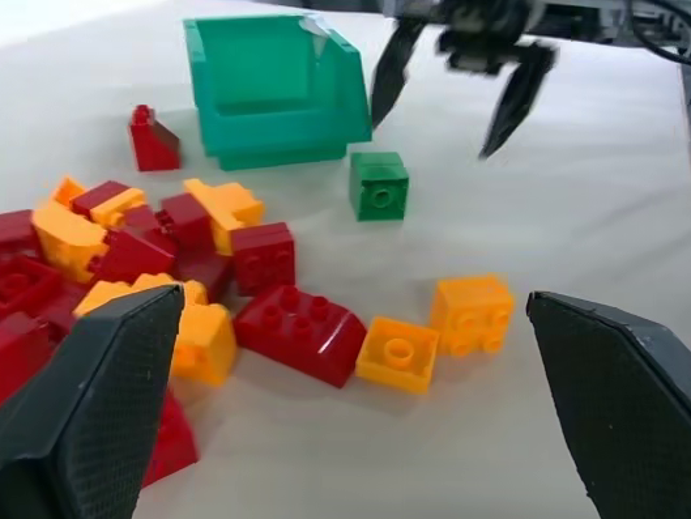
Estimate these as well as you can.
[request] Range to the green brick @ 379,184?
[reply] Close to 12.1 inches.
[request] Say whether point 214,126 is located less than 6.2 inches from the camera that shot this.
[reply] no
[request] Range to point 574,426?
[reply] Roughly 3.4 inches from the viewpoint.
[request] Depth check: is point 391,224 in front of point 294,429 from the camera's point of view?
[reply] no
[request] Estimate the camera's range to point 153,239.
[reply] Maybe 9.6 inches.
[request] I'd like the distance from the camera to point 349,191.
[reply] Around 13.3 inches.
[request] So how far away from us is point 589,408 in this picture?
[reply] Close to 3.2 inches.
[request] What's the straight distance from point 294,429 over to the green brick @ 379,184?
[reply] About 6.4 inches apart.
